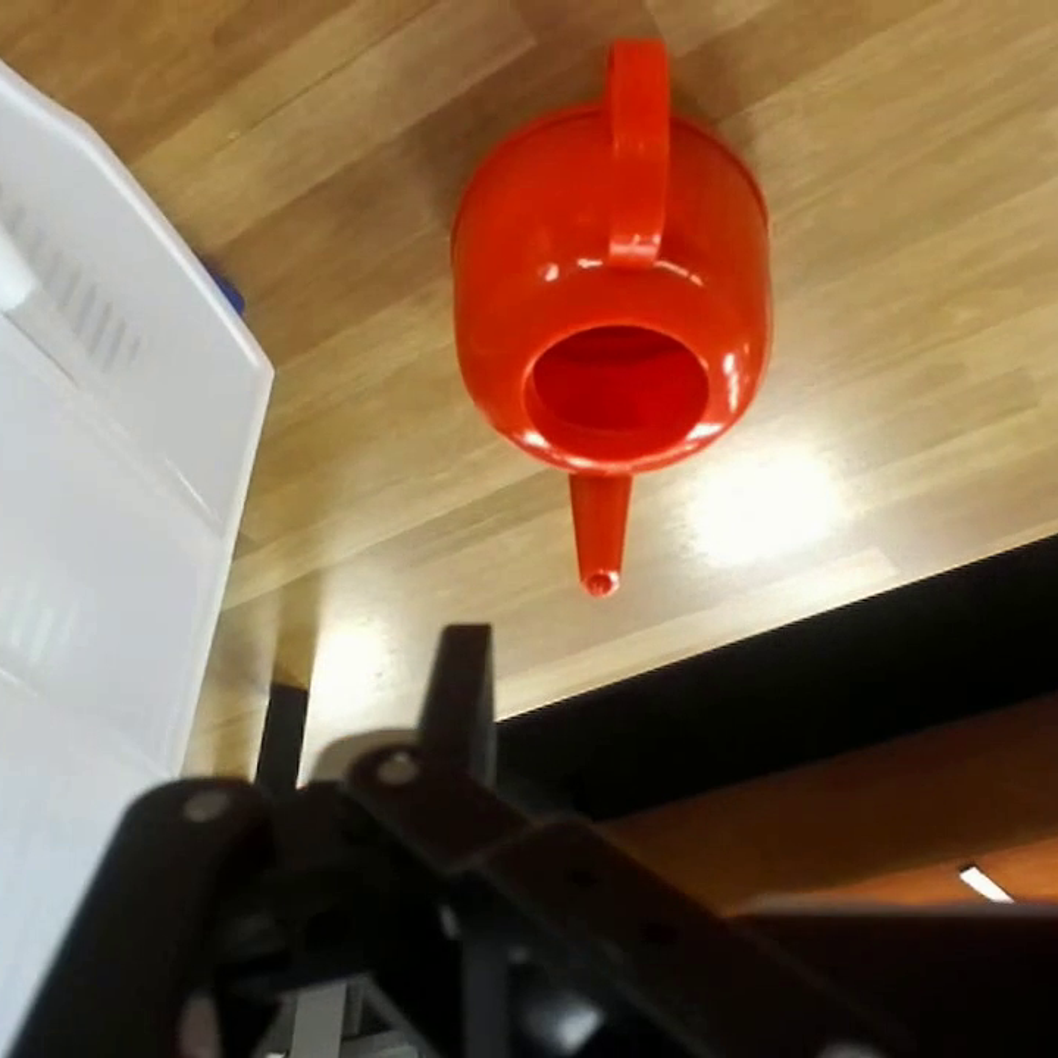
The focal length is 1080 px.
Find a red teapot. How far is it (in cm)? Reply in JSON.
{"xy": [532, 296], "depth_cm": 32.8}
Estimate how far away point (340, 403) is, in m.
0.48
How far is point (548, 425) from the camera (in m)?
0.37
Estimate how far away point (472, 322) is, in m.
0.34
